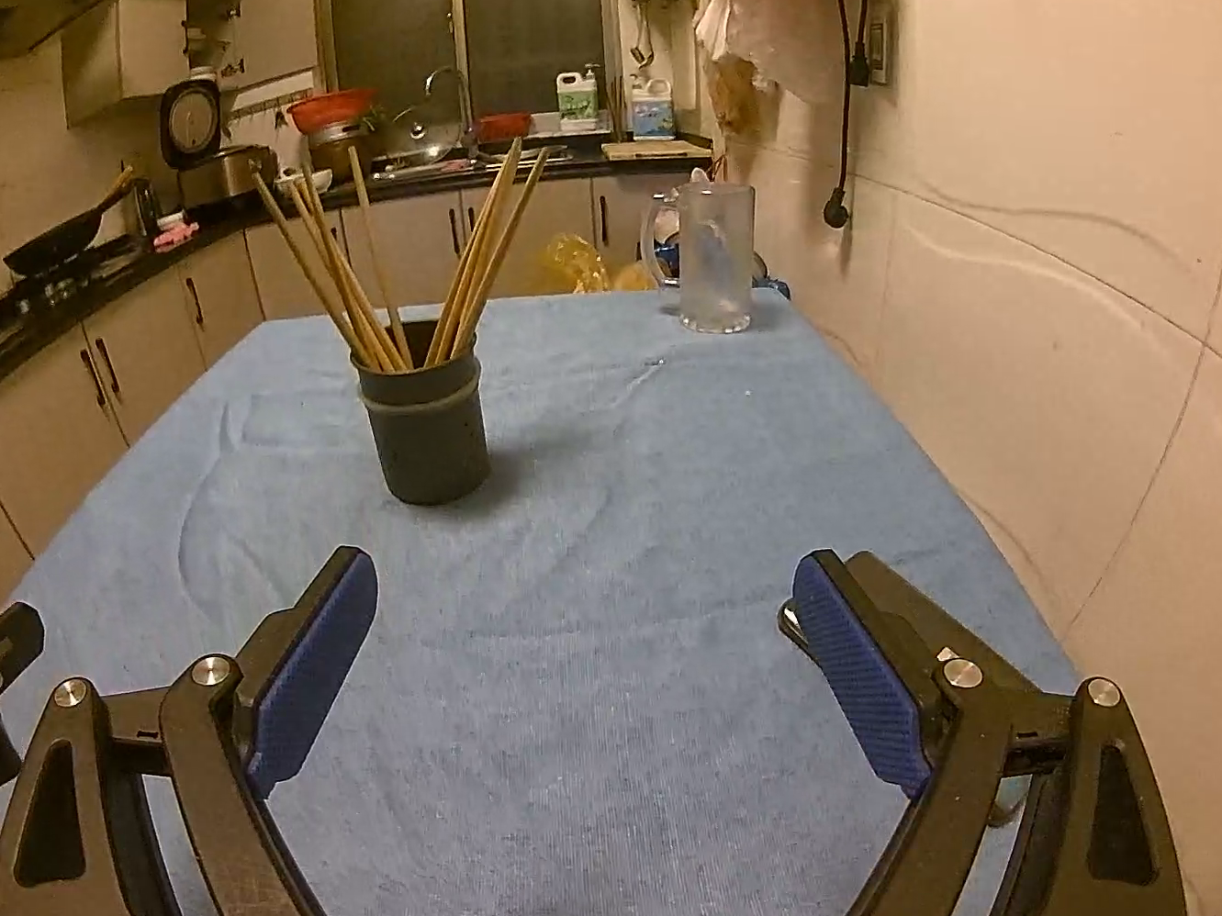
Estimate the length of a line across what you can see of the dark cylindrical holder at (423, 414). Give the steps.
Physical size ≈ 7.1 cm
Opposite edges: (374, 436), (483, 422)
Apparent size = √((483 - 374)² + (436 - 422)²) = 110 px
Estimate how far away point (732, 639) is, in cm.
25.8
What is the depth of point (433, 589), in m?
0.30
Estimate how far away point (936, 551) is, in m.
0.29
